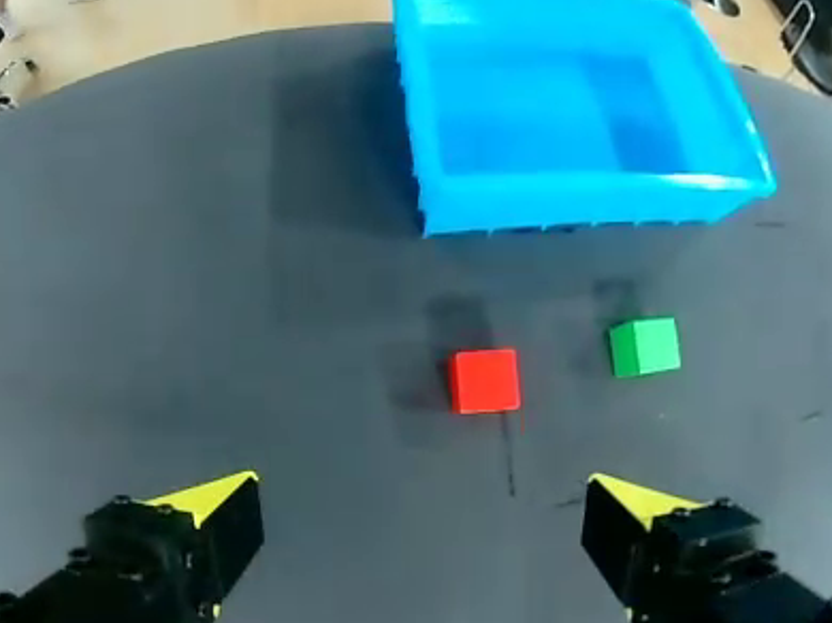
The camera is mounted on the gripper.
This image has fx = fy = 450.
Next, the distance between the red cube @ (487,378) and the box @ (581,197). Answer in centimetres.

10cm

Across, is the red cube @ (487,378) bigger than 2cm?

yes

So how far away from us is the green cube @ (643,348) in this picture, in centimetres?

22cm

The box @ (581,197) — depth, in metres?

0.21m

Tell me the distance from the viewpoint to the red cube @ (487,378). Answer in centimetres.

21cm

